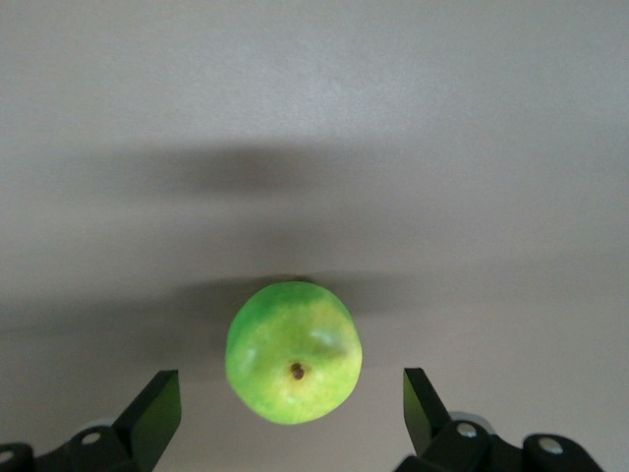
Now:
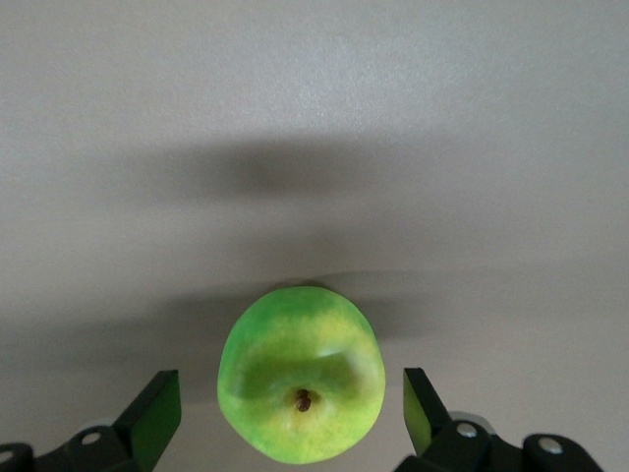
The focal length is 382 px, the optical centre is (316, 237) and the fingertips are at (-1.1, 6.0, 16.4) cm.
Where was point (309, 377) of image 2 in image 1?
[304, 351]
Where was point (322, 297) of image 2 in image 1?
[314, 289]
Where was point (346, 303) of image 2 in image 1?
[332, 295]
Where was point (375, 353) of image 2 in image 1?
[355, 335]
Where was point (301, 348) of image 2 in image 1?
[299, 328]
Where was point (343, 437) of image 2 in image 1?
[329, 400]
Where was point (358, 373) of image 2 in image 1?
[342, 349]
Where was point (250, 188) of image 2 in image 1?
[242, 188]
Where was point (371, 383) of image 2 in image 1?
[351, 358]
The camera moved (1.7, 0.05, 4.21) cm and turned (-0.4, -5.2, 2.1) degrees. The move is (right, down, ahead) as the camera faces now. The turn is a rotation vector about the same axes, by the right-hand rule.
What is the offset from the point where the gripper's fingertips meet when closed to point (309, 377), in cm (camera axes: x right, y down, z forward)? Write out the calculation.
In image 1: (304, 351)
Lens distortion: small
With the camera's turn undone = (304, 351) rotated by (0.4, 5.2, -2.1) degrees = (343, 348)
Parallax in x = 343 - 309 = 34 px
Pixels from centre = 343 - 316 = 27 px
Depth = (focal length × move right - pixels from centre × move ahead) / parallax = (382 × 1.7 - 27 × 4.21) / 34 = (649.4 - 113.67) / 34 = 535.73 / 34 = 15.8 cm
Right of the camera = (x - centre x) × depth / focal length = (309 - 316) × 15.8 / 382 = -0.3 cm
Down from the camera = (y - centre y) × depth / focal length = (377 - 237) × 15.8 / 382 = 5.8 cm
From the fingertips = (right, down, depth) - fingertips = (-0.3, 5.8, 15.8) - (-1.1, 6.0, 16.4) = (0.8, -0.2, -0.6) cm
Between the fingers? yes
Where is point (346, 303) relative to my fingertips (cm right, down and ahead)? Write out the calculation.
In image 1: (332, 295)
Lens distortion: small
With the camera's turn undone = (332, 295) rotated by (0.4, 5.2, -2.1) degrees = (369, 291)
Parallax in x = 369 - 346 = 23 px
Pixels from centre = 369 - 316 = 53 px
Depth = (focal length × move right - pixels from centre × move ahead) / parallax = (382 × 1.7 - 53 × 4.21) / 23 = (649.4 - 223.13) / 23 = 426.27 / 23 = 18.5 cm
Right of the camera = (x - centre x) × depth / focal length = (346 - 316) × 18.5 / 382 = 1.5 cm
Down from the camera = (y - centre y) × depth / focal length = (303 - 237) × 18.5 / 382 = 3.2 cm
From the fingertips = (right, down, depth) - fingertips = (1.5, 3.2, 18.5) - (-1.1, 6.0, 16.4) = (2.6, -2.8, 2.1) cm
Between the fingers? no
